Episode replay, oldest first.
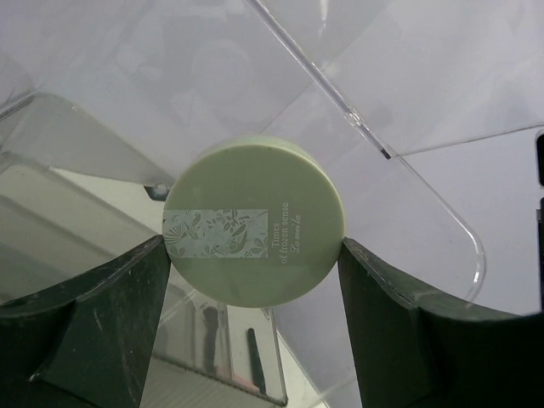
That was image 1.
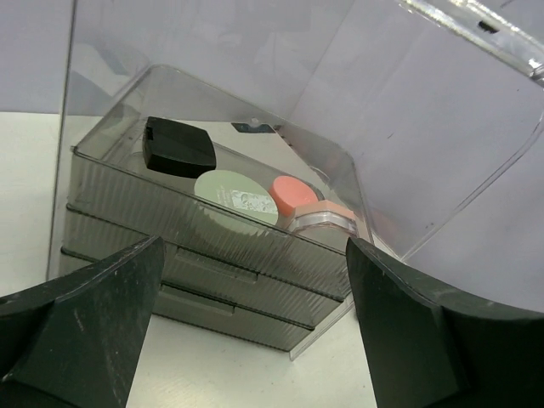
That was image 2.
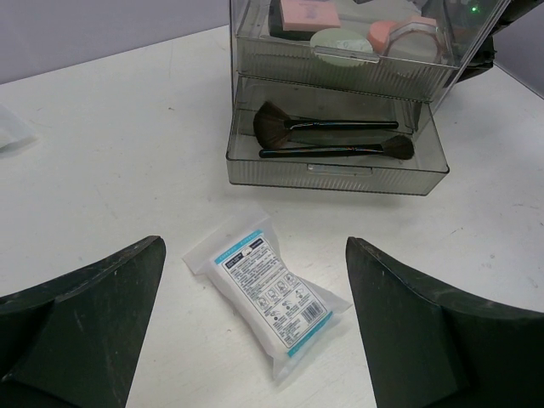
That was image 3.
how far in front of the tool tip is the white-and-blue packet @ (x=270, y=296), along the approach Approximately 0.062m.
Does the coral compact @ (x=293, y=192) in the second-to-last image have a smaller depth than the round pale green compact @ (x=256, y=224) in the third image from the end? No.
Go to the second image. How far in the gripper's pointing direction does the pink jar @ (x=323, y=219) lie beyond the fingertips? Approximately 0.080m.
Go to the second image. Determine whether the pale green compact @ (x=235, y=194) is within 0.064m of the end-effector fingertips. No.
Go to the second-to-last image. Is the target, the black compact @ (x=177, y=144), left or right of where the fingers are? Left.
